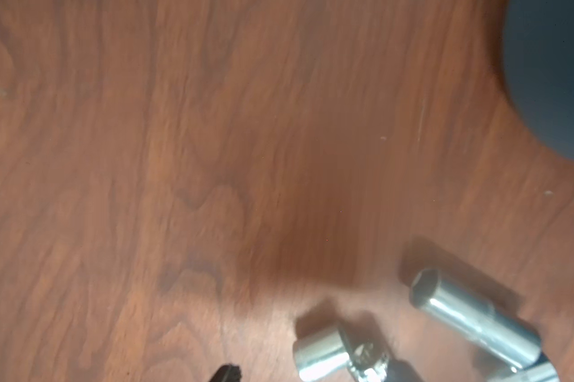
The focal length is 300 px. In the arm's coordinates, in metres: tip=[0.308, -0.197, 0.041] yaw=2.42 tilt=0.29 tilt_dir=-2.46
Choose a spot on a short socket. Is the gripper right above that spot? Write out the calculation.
Short socket: pixel (319, 356)
Going straight down, the gripper lands at: (315, 327)
Error right in the picture ≈ 0.002 m
Error up in the picture ≈ -0.008 m
Picture right, in the arm's axes = (cos(yaw), sin(yaw)) = (cos(2.42), sin(2.42)) = (-0.751, 0.661)
Picture up, in the arm's axes = (-sin(yaw), cos(yaw)) = (-0.661, -0.751)
Move = error right × picture right + error up × picture up = 0.002 × (-0.751, 0.661) + (-0.008) × (-0.661, -0.751) = (0.004, 0.007) m
New position = tip + move = (0.308, -0.197) + (0.004, 0.007) = (0.312, -0.190) m
Distance to move = √(0.004² + 0.007²) = 0.008 m
Lined up (within 0.02 m)? 0.008 < 0.02, so yes
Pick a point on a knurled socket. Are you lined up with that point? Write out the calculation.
Knurled socket: pixel (368, 373)
Going straight down, the gripper lands at: (315, 327)
Error right in the picture ≈ 0.020 m
Error up in the picture ≈ -0.015 m
Picture right, in the arm's axes = (cos(yaw), sin(yaw)) = (cos(2.42), sin(2.42)) = (-0.751, 0.661)
Picture up, in the arm's axes = (-sin(yaw), cos(yaw)) = (-0.661, -0.751)
Move = error right × picture right + error up × picture up = 0.020 × (-0.751, 0.661) + (-0.015) × (-0.661, -0.751) = (-0.005, 0.024) m
New position = tip + move = (0.308, -0.197) + (-0.005, 0.024) = (0.303, -0.173) m
Distance to move = √((-0.005)² + 0.024²) = 0.025 m
Lined up (within 0.02 m)? 0.025 ≥ 0.02, so no
